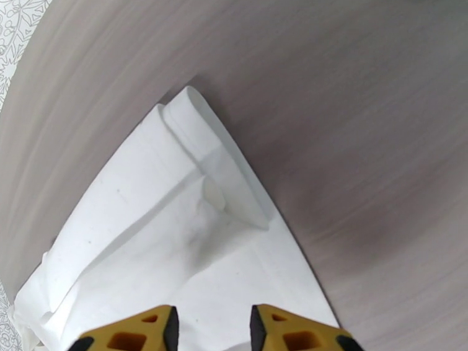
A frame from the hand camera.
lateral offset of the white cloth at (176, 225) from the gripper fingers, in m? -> Approximately 0.027 metres to the left.
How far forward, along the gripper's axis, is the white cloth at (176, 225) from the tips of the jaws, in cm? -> Approx. 6.2 centimetres.
